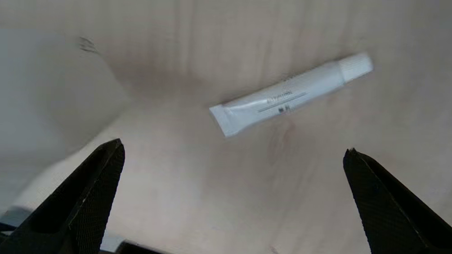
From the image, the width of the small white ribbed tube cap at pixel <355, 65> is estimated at 1.3 centimeters.
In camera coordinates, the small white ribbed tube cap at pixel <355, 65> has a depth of 12.5 centimeters.
